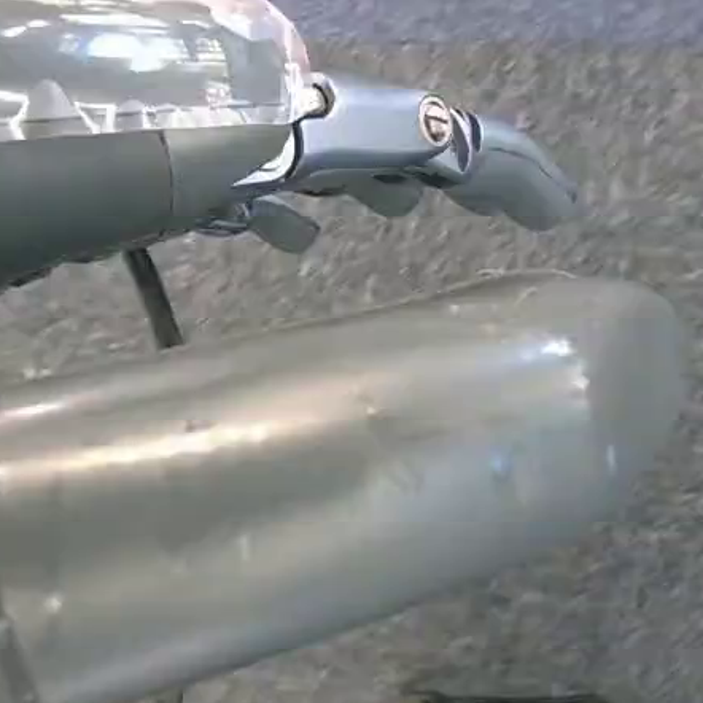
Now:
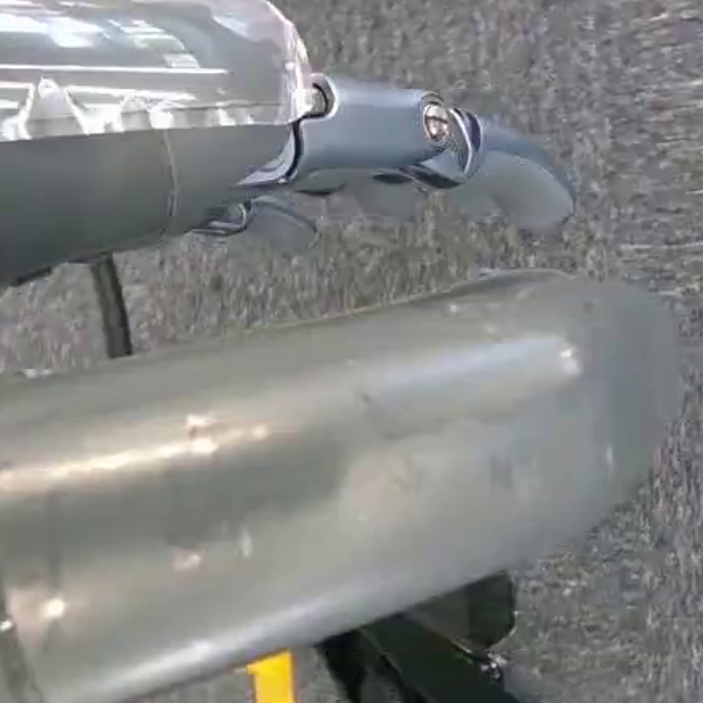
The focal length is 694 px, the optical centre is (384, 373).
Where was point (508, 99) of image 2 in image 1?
hidden
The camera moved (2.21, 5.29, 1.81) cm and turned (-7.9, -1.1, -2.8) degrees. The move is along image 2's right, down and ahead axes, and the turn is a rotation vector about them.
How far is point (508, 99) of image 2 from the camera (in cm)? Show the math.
Match in image 1: hidden, so can't triangulate
Estimated depth ≈ 26.3 cm
